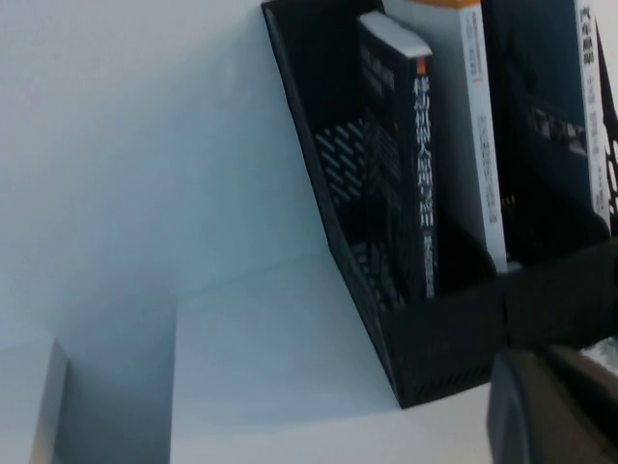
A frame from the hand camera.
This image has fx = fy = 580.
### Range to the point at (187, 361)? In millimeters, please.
515mm.

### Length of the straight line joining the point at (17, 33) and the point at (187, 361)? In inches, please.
12.2in.

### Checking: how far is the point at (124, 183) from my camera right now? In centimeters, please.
54.6cm.

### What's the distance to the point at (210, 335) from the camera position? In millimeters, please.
537mm.

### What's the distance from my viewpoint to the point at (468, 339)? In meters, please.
0.391m.

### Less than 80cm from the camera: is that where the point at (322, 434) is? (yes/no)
Yes.

